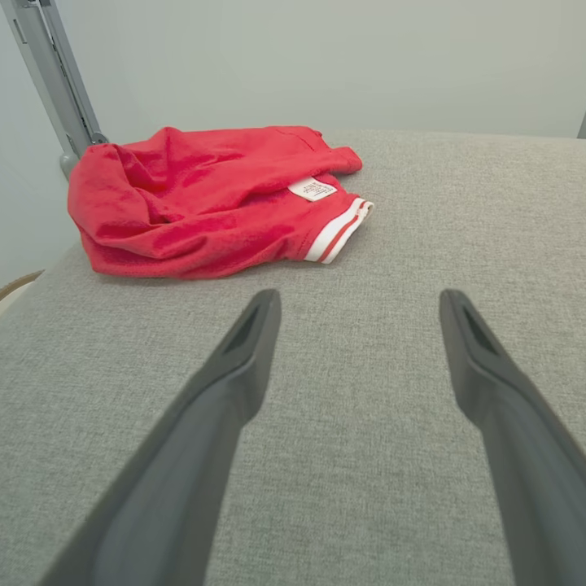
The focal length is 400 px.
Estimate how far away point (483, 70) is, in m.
0.689
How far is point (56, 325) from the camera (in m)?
0.242
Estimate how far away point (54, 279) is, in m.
0.284
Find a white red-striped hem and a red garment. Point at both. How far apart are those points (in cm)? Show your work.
White red-striped hem: pixel (342, 226), depth: about 26.3 cm
Red garment: pixel (186, 210), depth: about 28.7 cm
Difference in the image plane: about 11.4 cm
Depth difference = 28.7 - 26.3 = 2.4 cm
Straight-line distance = sqrt(difference in the image plane^2 + depth difference^2) = sqrt(11.4^2 + 2.4^2) = 11.6 cm
